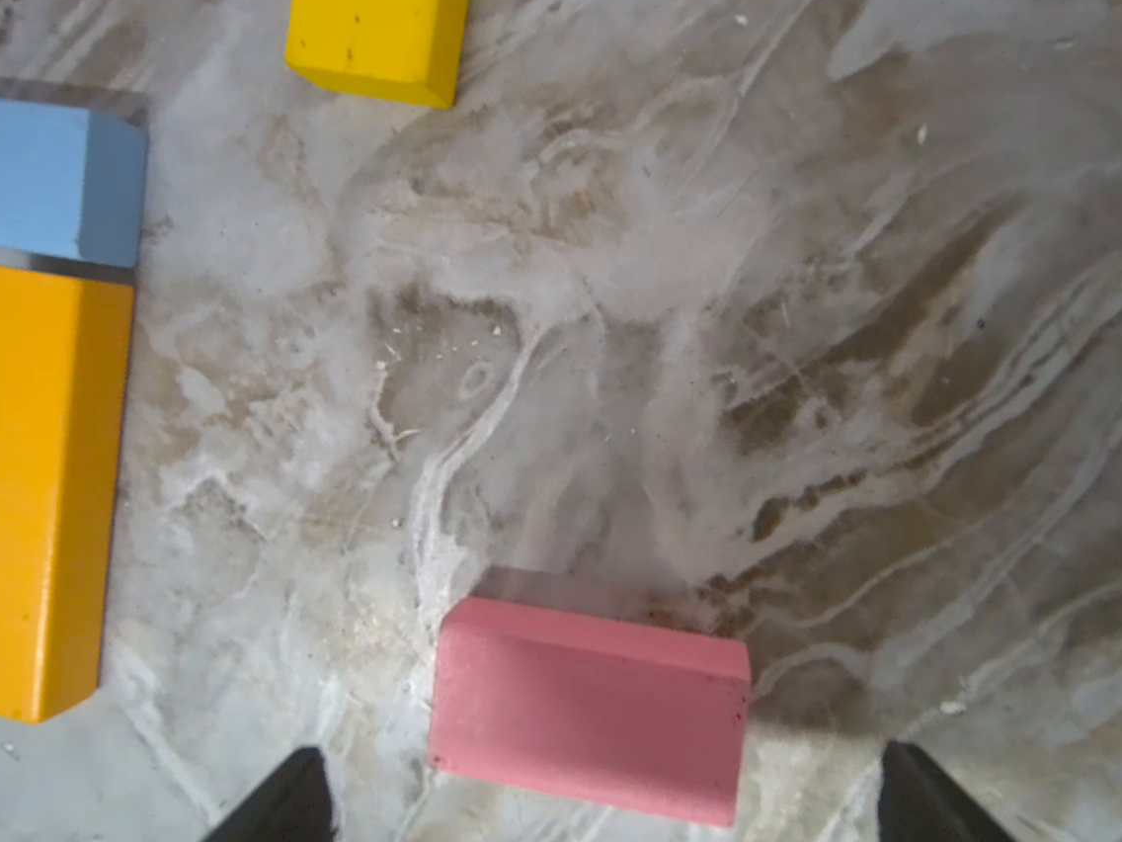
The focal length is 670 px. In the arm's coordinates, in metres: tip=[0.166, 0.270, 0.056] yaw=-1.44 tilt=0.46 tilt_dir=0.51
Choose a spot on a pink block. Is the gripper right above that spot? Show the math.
Pink block: pixel (590, 715)
Going straight down, the gripper lands at: (638, 696)
Gap right in the picture ≈ -0.009 m
Gap up in the picture ≈ -0.004 m
Picture right, in the arm's axes = (cos(yaw), sin(yaw)) = (cos(-1.44), sin(-1.44)) = (0.130, -0.991)
Picture up, in the arm's axes = (-sin(yaw), cos(yaw)) = (0.991, 0.130)
Move = gap right × picture right + gap up × picture up = -0.009 × (0.130, -0.991) + (-0.004) × (0.991, 0.130) = (-0.005, 0.008) m
Target = tip + move = (0.166, 0.270) + (-0.005, 0.008) = (0.161, 0.278) m
Distance to move = √((-0.005)² + 0.008²) = 0.009 m
Lined up (within 0.02 m)? 0.009 < 0.02, so yes
